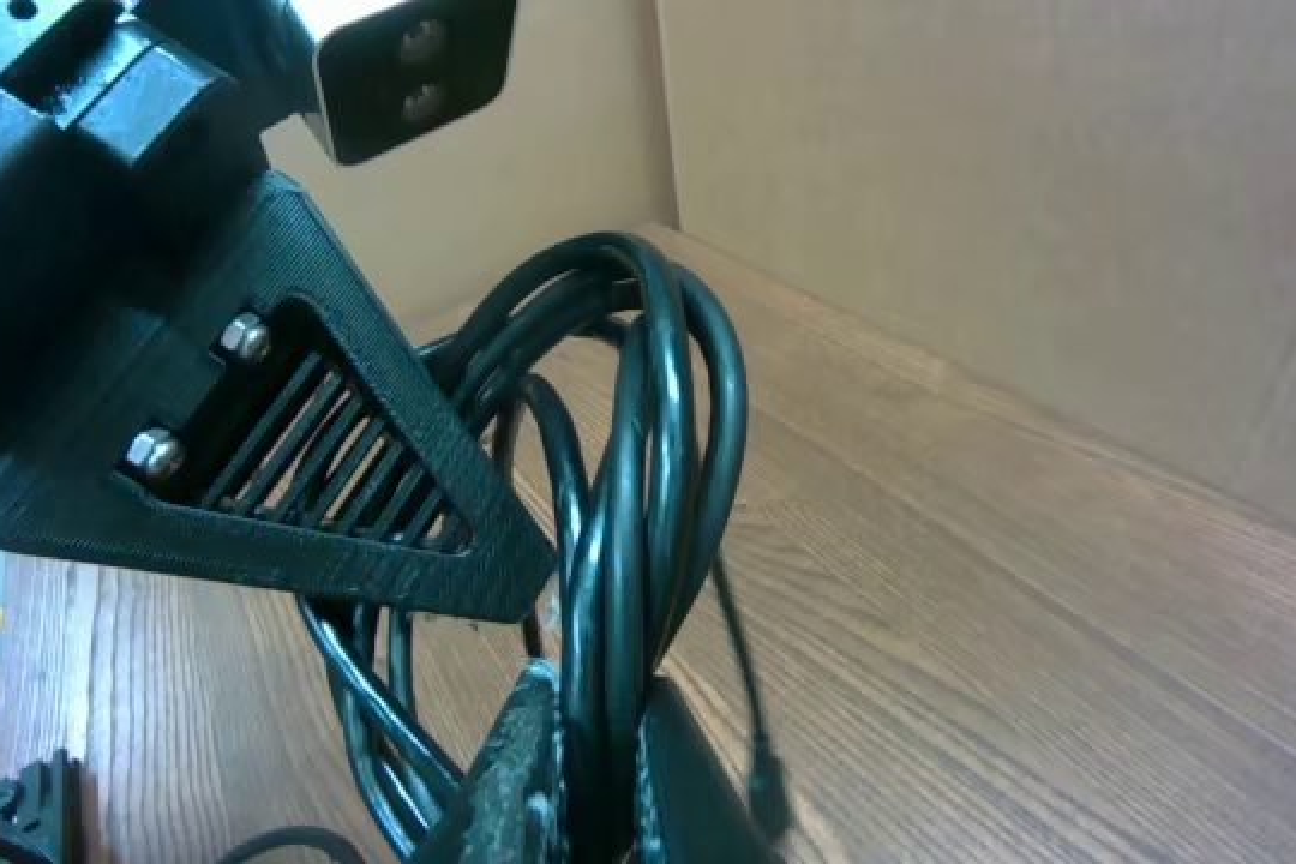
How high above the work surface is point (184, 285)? It's 0.389 m up.
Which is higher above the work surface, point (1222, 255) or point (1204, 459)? It's point (1222, 255).
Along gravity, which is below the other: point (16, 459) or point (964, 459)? It's point (964, 459).
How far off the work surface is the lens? The camera is at 0.430 m.
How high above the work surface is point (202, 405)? It's 0.375 m up.
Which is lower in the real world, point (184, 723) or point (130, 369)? Point (184, 723) is lower.
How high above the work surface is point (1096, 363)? It's 0.057 m up.
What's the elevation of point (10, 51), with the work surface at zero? Its height is 0.422 m.
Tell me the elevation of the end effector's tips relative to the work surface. The tips are 0.346 m up.
